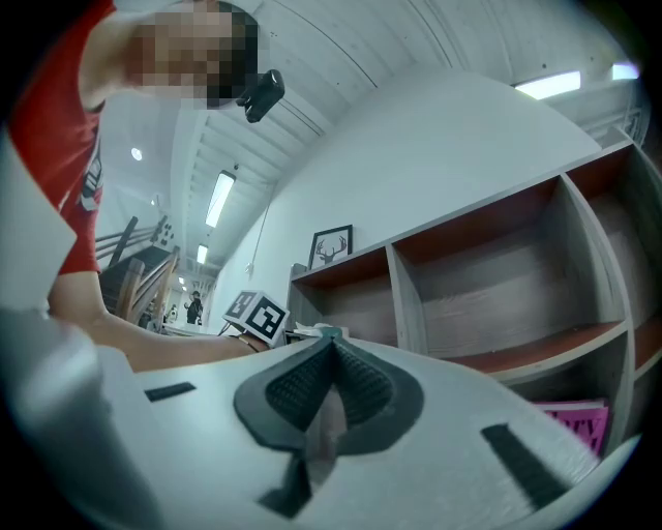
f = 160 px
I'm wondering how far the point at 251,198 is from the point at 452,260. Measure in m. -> roughly 2.617 metres
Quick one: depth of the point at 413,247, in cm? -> roughly 26.9 centimetres
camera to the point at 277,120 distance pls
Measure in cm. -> roughly 122.3 centimetres
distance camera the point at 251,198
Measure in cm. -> roughly 218.0 centimetres
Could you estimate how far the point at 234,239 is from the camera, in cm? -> roughly 316.4 centimetres
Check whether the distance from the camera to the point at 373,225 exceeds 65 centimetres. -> nope
